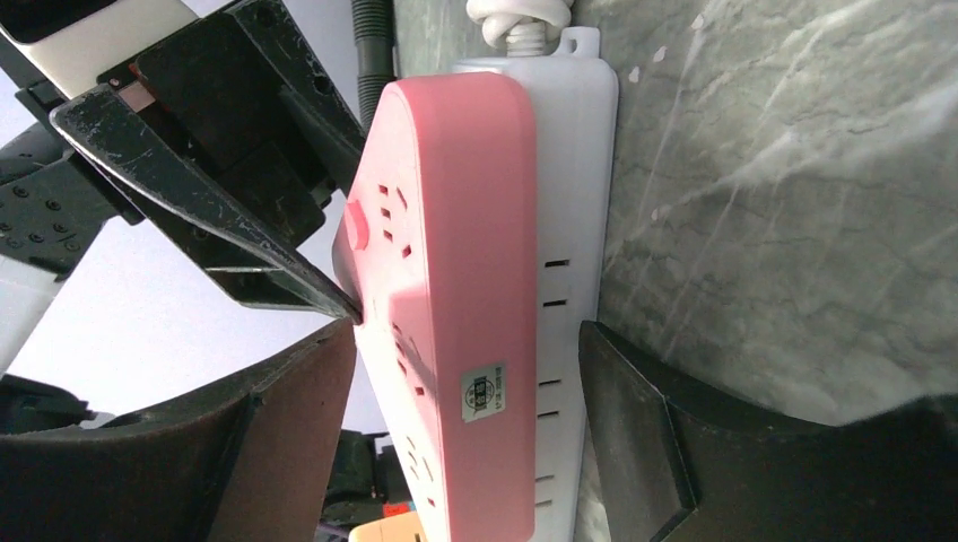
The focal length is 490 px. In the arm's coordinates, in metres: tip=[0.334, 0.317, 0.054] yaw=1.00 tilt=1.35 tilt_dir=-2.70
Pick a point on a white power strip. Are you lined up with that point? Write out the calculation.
White power strip: at (569, 81)
Going straight down, the gripper lands at: (469, 330)
Offset right in the picture ≈ 0.013 m
Offset up in the picture ≈ 0.070 m
Picture right, in the arm's axes = (cos(yaw), sin(yaw)) = (cos(1.00), sin(1.00)) = (0.540, 0.841)
Picture up, in the arm's axes = (-sin(yaw), cos(yaw)) = (-0.841, 0.540)
Move = offset right * picture right + offset up * picture up = 0.013 * (0.540, 0.841) + 0.070 * (-0.841, 0.540) = (-0.052, 0.049) m
New position = tip + move = (0.334, 0.317) + (-0.052, 0.049) = (0.282, 0.366) m
Length of the move = sqrt((-0.052)^2 + 0.049^2) = 0.071 m
Lined up (within 0.02 m)? 0.071 >= 0.02, so no
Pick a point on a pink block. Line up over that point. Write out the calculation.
Pink block: at (434, 251)
Going straight down, the gripper lands at: (469, 330)
Offset right in the picture ≈ 0.025 m, after correcting for the viewing angle (in raw pixels, the point is left of the landing spot)
Offset up in the picture ≈ 0.034 m
Picture right, in the arm's axes = (cos(yaw), sin(yaw)) = (cos(1.00), sin(1.00)) = (0.540, 0.841)
Picture up, in the arm's axes = (-sin(yaw), cos(yaw)) = (-0.841, 0.540)
Move = offset right * picture right + offset up * picture up = 0.025 * (0.540, 0.841) + 0.034 * (-0.841, 0.540) = (-0.015, 0.039) m
New position = tip + move = (0.334, 0.317) + (-0.015, 0.039) = (0.319, 0.356) m
Length of the move = sqrt((-0.015)^2 + 0.039^2) = 0.042 m
Lined up to begin with (within 0.02 m)? 0.042 >= 0.02, so no
